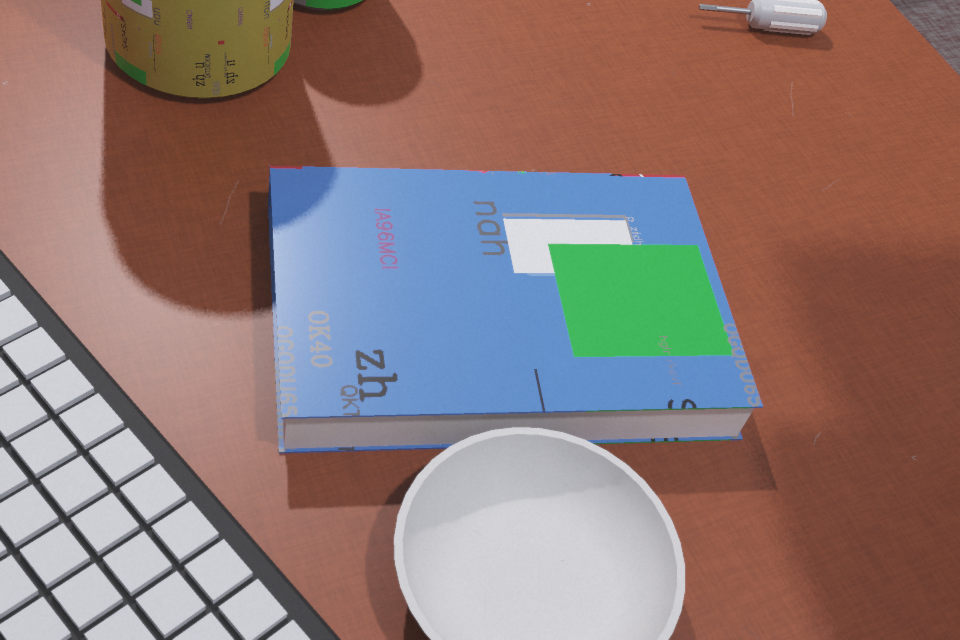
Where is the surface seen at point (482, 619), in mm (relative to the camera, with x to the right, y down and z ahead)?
(1, 106, 419)

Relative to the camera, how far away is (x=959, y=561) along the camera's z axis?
47.4 centimetres

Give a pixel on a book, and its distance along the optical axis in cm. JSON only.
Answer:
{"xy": [496, 310], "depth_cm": 48.1}

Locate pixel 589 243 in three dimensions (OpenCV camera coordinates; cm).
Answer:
(4.7, -3.3, 51.4)

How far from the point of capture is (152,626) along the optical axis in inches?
15.25

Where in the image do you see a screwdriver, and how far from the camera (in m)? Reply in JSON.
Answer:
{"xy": [780, 15], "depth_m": 0.665}

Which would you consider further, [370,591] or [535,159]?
[535,159]

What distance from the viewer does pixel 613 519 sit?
448 mm

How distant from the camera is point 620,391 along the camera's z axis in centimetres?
46.7

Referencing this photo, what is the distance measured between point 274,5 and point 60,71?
0.109m

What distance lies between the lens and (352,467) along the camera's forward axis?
1.488 feet

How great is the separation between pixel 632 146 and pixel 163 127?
228 mm

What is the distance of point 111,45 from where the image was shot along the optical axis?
55.5 centimetres

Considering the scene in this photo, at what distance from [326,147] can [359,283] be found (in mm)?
107

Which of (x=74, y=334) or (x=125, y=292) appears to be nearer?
(x=74, y=334)

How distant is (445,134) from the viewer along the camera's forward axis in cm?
57.8

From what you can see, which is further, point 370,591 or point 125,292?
point 125,292

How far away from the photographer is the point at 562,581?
0.434 m

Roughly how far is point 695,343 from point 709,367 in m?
0.013
